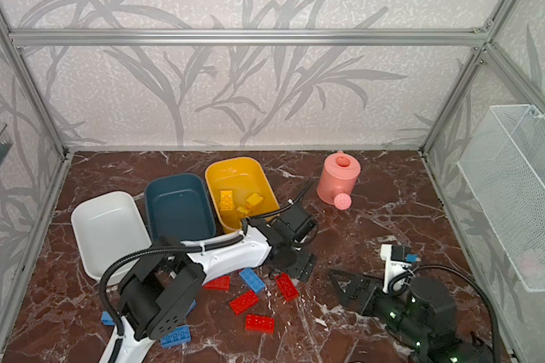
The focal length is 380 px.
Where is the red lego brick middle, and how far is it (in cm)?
(249, 299), 89.6 cm
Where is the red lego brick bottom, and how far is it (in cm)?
(261, 324), 85.9 cm
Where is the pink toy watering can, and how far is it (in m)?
(340, 169), 1.022 m
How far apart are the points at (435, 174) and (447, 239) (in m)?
0.270
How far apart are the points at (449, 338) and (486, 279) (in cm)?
49.3
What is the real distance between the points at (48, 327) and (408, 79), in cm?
113.2
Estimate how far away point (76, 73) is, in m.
1.062
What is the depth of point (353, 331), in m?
0.866
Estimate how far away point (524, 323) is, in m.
0.879
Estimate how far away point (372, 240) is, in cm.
102.0
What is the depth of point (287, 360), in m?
0.830
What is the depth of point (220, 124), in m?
1.206
